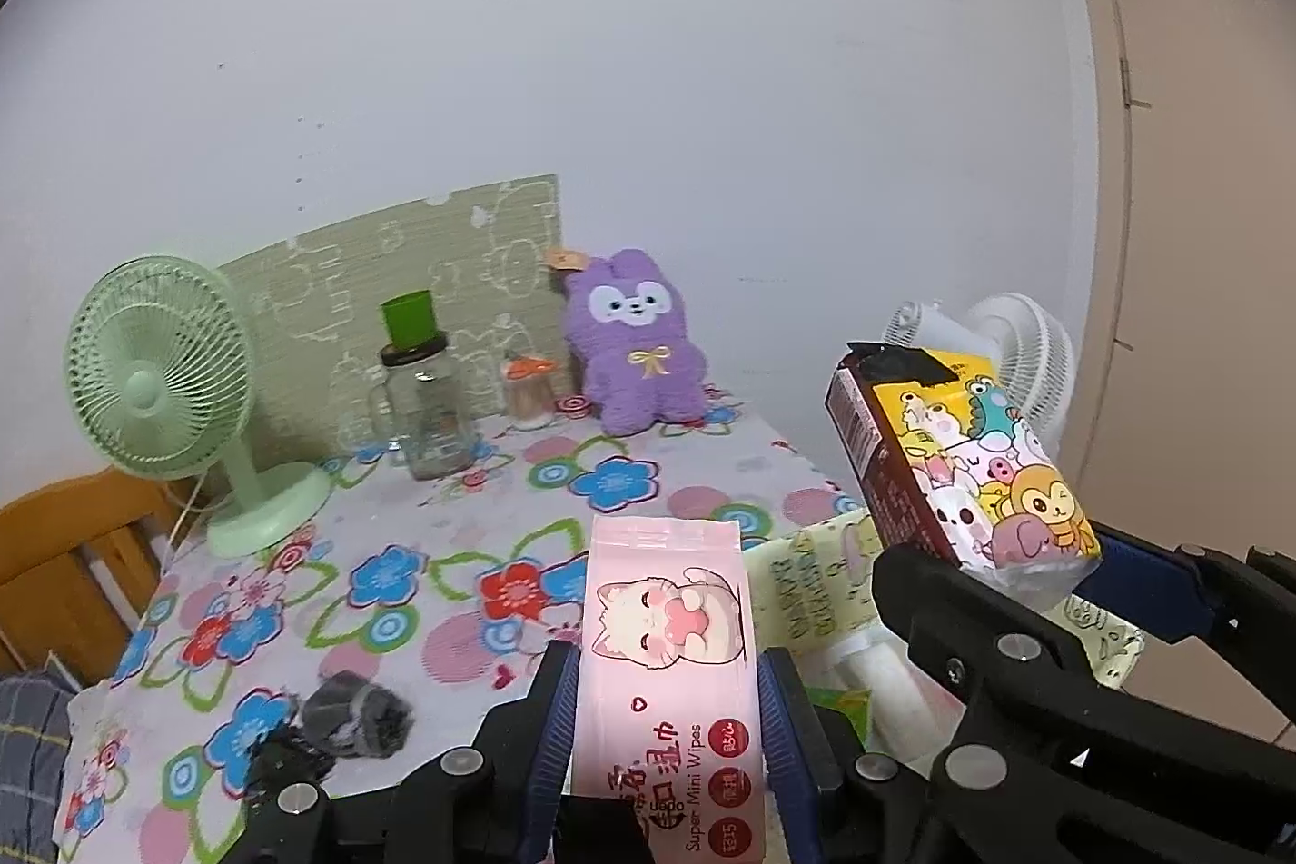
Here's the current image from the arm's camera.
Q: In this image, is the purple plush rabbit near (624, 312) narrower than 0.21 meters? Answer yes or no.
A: Yes
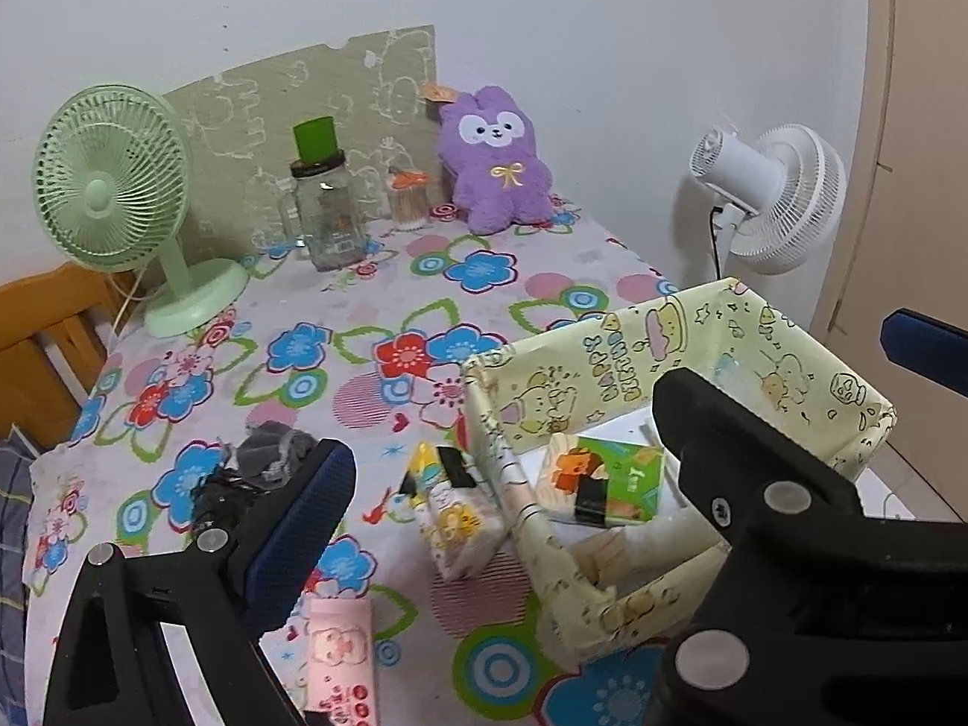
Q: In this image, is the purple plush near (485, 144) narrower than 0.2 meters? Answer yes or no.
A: Yes
